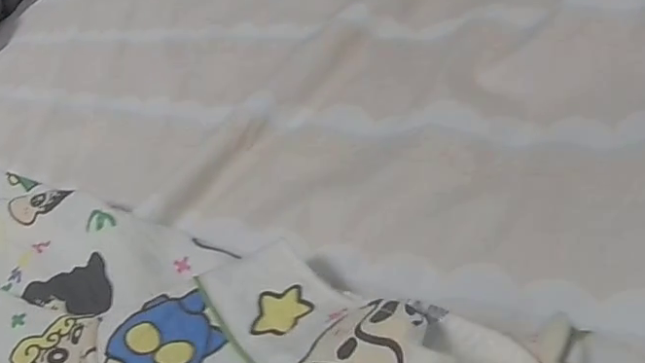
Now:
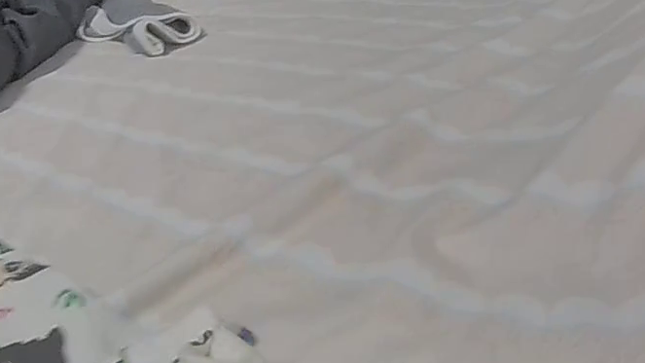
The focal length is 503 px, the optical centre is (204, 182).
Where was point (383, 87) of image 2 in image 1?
out of view
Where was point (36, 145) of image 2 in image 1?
[41, 74]
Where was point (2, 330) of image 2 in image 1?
[42, 264]
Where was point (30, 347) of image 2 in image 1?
[74, 276]
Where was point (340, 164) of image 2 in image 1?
[356, 15]
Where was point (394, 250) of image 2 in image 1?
[432, 93]
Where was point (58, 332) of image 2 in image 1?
[98, 255]
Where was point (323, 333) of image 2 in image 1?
[373, 194]
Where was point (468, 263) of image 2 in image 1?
[514, 92]
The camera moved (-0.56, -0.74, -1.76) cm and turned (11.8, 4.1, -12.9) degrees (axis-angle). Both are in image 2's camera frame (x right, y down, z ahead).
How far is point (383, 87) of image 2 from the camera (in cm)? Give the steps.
Same point in image 1: out of view, so can't triangulate
Estimated depth ≈ 41.5 cm
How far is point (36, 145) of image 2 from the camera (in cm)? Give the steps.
Same point in image 1: (41, 74)
Lens distortion: small
Without the rotation = (41, 74) rotated by (-11.8, -4.1, 12.9) degrees = (23, 140)
Parallax in x = 23 - 36 = -13 px
Pixels from centre = 23 - 204 = -181 px
Depth = (focal length × move right - pixels from centre × move ahead) / parallax = (503 × (-0.56) - (-181) × (-1.76)) / (-13) = (-281.68 - 318.56) / (-13) = -600.24 / (-13) = 46.2 cm
